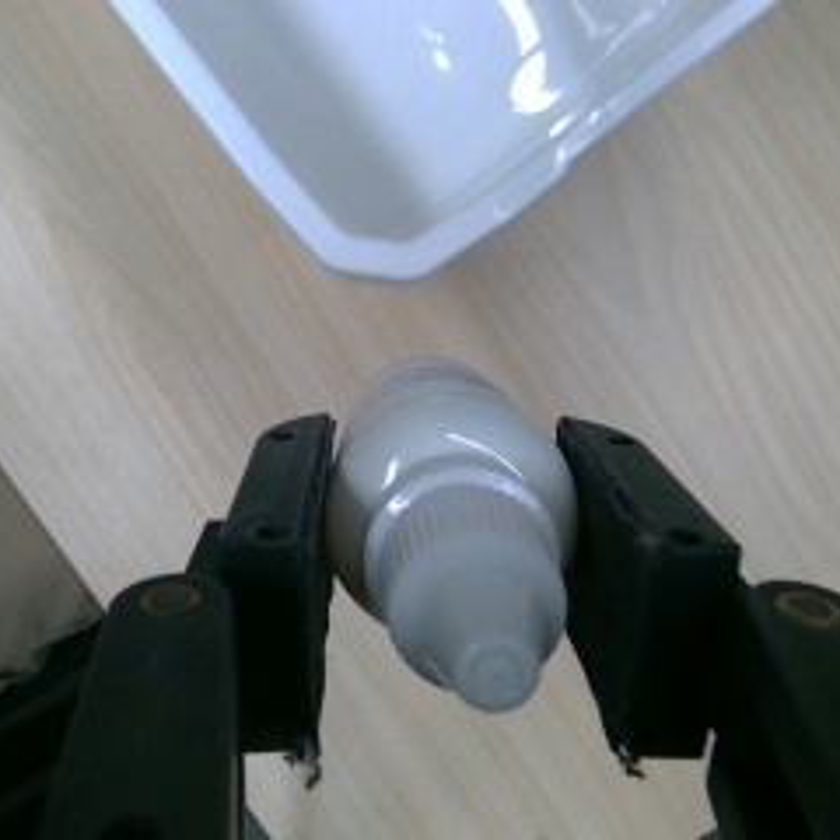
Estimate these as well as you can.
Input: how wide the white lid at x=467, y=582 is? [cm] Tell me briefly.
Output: I'd say 1.9 centimeters.
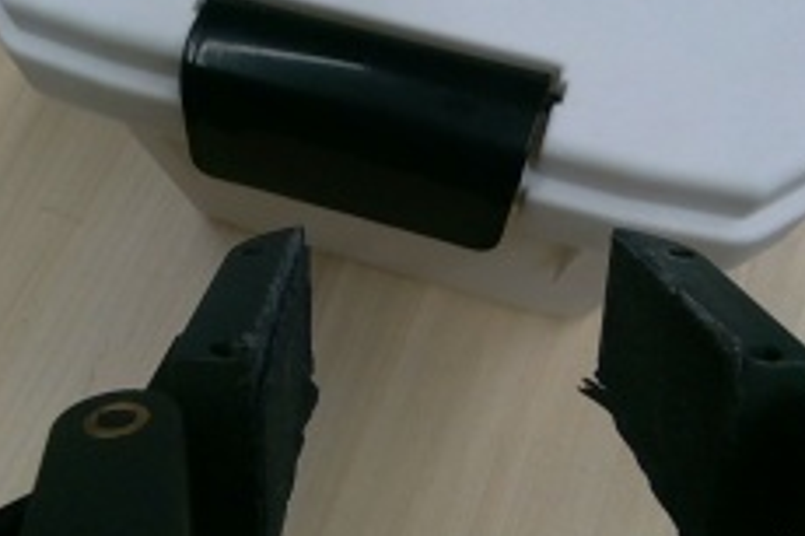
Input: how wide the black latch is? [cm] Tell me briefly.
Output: I'd say 3.6 centimeters.
